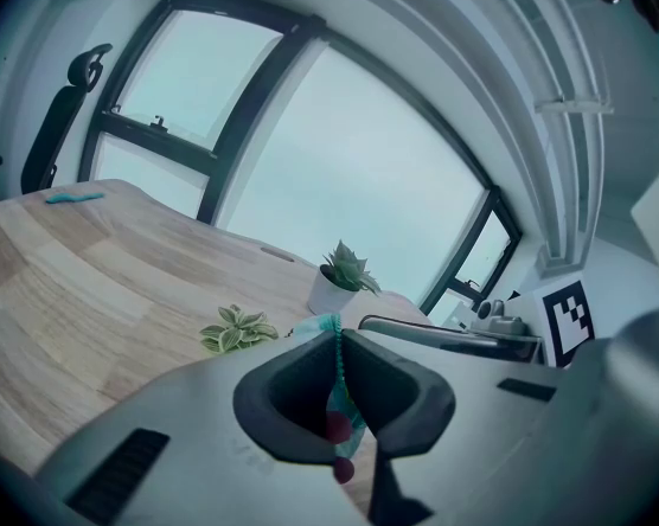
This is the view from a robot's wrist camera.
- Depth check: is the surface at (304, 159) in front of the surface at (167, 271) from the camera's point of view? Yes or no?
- no
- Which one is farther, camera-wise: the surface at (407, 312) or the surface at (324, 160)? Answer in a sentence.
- The more distant is the surface at (324, 160).
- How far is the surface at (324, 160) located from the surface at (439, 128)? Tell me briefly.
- Roughly 770mm in a straight line.
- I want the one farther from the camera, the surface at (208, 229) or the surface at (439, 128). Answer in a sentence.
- It would be the surface at (439, 128).
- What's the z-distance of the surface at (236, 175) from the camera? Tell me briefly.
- About 754mm from the camera.
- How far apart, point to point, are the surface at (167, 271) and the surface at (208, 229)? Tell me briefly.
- Close to 259mm.
